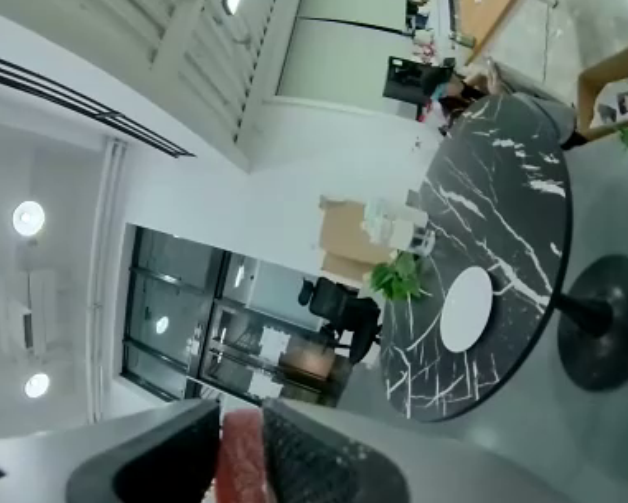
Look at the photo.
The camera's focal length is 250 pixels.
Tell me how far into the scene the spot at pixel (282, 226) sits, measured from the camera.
From the lens, the spot at pixel (282, 226) is about 3.574 m away.
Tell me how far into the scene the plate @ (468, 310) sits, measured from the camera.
From the lens, the plate @ (468, 310) is about 0.441 m away.
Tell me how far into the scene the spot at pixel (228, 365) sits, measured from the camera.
From the lens, the spot at pixel (228, 365) is about 3.992 m away.
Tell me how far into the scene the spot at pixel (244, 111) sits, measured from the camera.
From the lens, the spot at pixel (244, 111) is about 3.483 m away.
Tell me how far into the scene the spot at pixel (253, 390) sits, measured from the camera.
From the lens, the spot at pixel (253, 390) is about 3.996 m away.
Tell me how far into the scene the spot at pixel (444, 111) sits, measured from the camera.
From the lens, the spot at pixel (444, 111) is about 1.575 m away.
